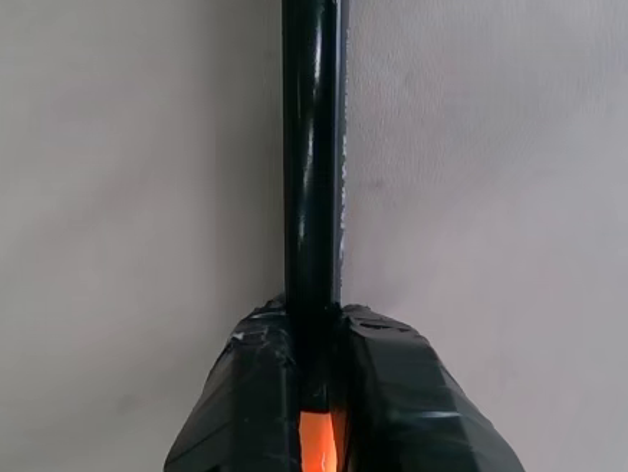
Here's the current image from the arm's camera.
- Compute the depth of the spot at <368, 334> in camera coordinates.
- About 8 cm.
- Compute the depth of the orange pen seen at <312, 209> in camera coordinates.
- About 8 cm.
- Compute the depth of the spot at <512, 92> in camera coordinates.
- About 10 cm.
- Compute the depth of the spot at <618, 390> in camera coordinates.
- About 12 cm.
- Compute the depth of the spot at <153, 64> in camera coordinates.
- About 9 cm.
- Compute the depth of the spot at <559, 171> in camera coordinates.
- About 10 cm.
